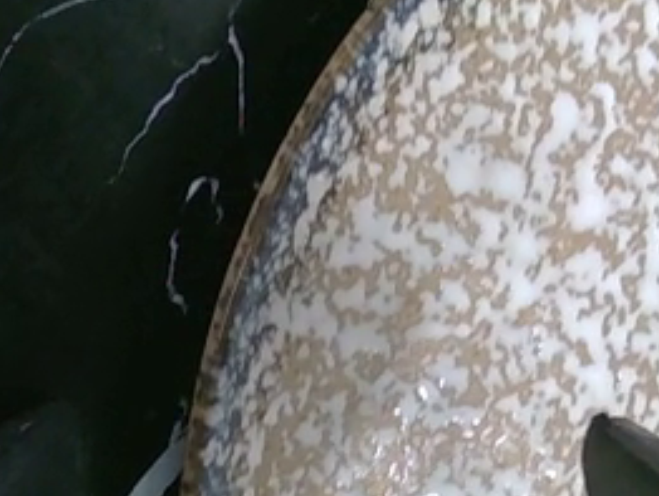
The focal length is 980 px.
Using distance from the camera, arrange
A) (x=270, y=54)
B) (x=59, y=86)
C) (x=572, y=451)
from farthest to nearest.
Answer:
(x=572, y=451), (x=270, y=54), (x=59, y=86)

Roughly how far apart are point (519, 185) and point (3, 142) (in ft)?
0.309

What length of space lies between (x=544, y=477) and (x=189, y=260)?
87mm

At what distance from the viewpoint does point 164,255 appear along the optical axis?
0.162 m

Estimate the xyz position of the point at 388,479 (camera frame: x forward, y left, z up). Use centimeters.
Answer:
(17.9, -1.1, -4.3)

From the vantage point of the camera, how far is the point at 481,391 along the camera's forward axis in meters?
0.189

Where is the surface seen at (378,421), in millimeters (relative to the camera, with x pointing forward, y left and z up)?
(177, -9, -32)

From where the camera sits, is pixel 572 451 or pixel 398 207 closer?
pixel 398 207

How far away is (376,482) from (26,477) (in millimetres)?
72

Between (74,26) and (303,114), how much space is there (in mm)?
37

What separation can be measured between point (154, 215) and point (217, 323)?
0.078 ft

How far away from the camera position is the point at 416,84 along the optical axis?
0.170 metres

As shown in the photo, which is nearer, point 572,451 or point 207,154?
point 207,154

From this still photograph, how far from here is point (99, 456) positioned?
156mm

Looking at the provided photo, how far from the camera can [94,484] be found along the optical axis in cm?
15.5

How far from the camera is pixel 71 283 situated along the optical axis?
0.498 feet

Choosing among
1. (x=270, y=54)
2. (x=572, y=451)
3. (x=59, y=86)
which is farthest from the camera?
(x=572, y=451)

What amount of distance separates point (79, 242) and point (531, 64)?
0.089m

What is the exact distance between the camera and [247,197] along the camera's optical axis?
172 mm

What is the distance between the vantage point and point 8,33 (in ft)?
0.473

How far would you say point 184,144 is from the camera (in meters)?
0.163

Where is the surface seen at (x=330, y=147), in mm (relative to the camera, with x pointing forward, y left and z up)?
(160, 0, 16)
